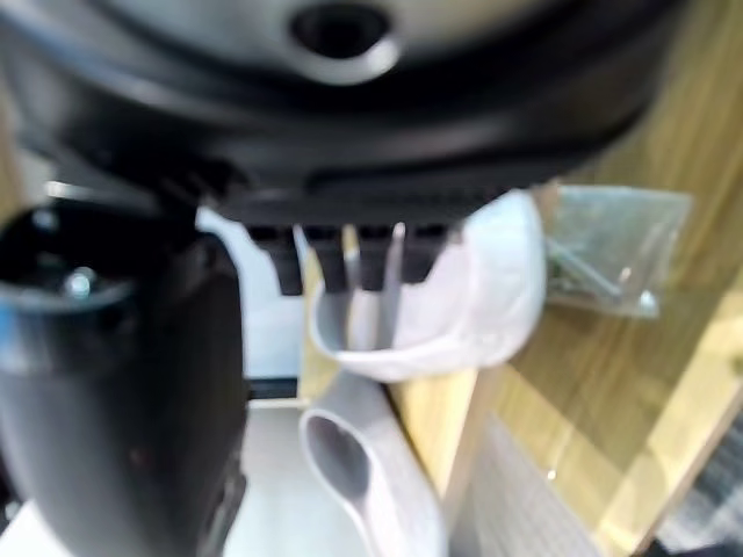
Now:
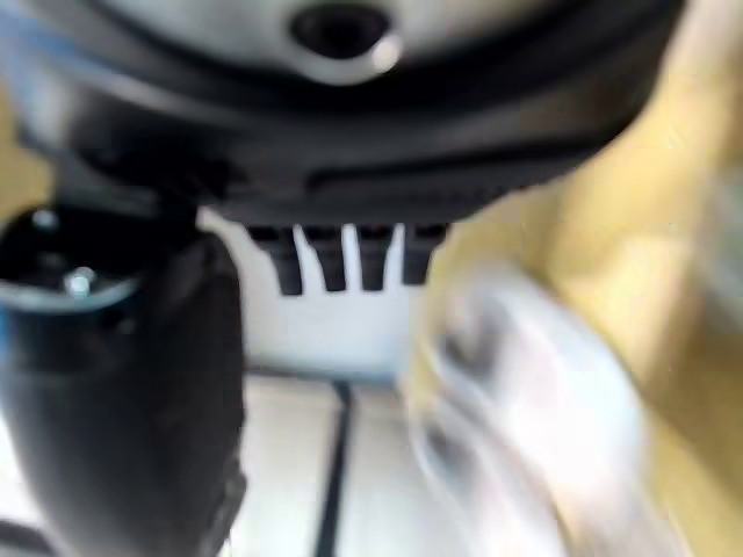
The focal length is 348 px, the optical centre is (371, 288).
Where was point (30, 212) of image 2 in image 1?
on the gripper
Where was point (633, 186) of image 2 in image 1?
hidden
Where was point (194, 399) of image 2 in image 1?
on the gripper
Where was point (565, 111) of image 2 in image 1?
on the gripper
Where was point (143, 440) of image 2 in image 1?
on the gripper
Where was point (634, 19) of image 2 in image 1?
on the gripper
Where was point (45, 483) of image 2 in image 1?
on the gripper
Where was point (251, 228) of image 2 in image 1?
on the gripper
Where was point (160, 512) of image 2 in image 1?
on the gripper
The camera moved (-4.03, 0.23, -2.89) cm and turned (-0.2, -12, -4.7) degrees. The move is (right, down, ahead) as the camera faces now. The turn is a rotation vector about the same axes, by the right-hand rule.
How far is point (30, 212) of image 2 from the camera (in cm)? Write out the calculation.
Match in image 1: it moves with the camera, so can't triangulate
Estimated depth ≈ 5.7 cm
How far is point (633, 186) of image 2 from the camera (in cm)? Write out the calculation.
Match in image 1: hidden, so can't triangulate
Estimated depth ≈ 16.9 cm
